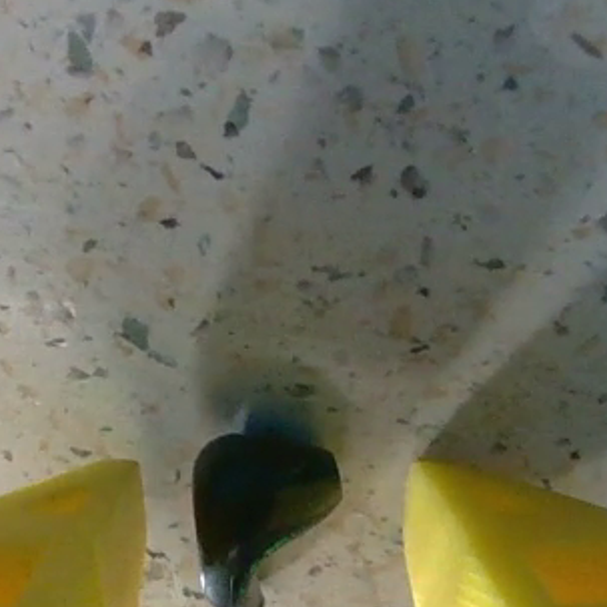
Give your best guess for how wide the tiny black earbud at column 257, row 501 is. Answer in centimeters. 1.8
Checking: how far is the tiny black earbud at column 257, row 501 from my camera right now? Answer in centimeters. 8.3
